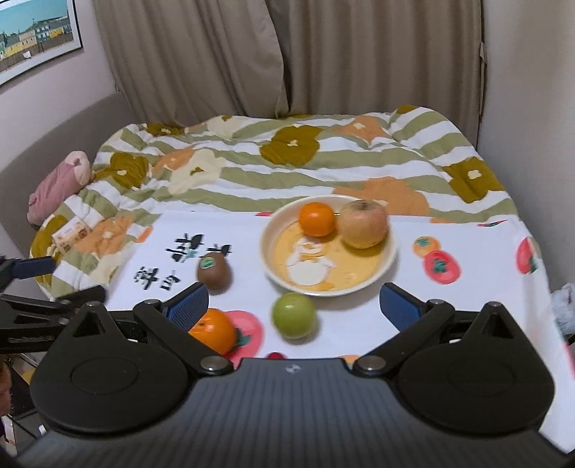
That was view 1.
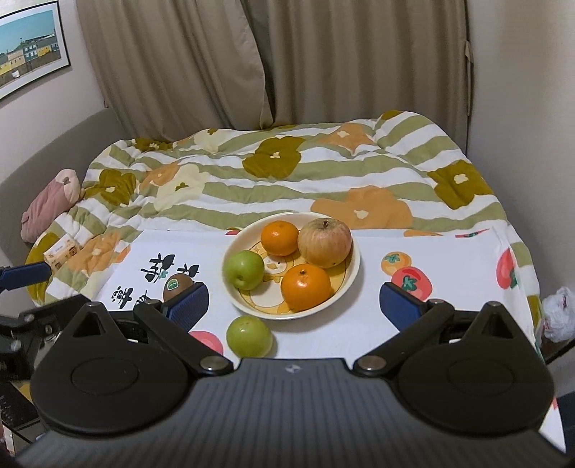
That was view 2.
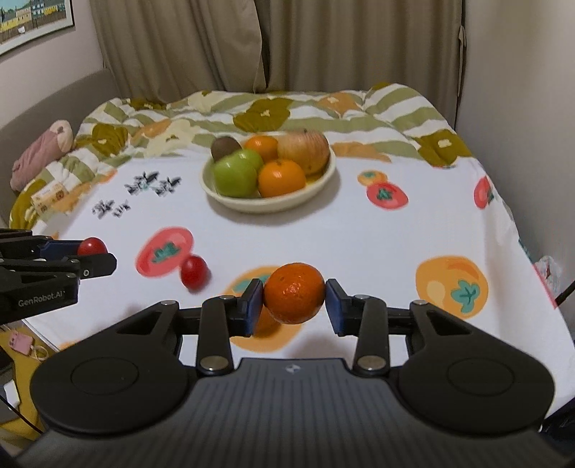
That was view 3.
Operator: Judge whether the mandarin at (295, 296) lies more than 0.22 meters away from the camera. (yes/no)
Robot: no
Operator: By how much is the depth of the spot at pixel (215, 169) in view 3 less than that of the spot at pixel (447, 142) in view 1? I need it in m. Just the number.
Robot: 0.569
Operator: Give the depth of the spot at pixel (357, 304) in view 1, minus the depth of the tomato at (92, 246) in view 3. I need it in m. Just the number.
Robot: 0.150
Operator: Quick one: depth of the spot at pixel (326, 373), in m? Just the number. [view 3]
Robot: 0.054
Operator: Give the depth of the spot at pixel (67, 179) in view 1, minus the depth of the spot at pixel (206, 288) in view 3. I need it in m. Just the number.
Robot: 0.574
